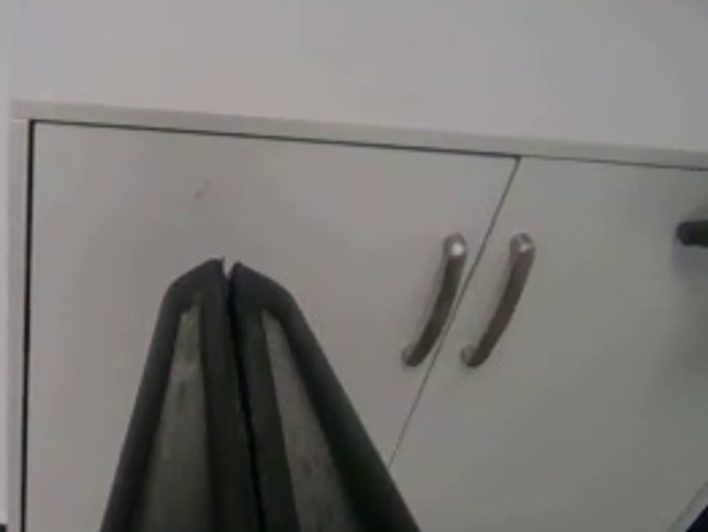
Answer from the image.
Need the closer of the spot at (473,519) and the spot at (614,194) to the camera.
The spot at (614,194)

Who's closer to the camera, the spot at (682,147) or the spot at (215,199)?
The spot at (215,199)

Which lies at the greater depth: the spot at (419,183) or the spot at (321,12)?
The spot at (321,12)

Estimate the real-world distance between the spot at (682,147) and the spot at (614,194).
31 millimeters

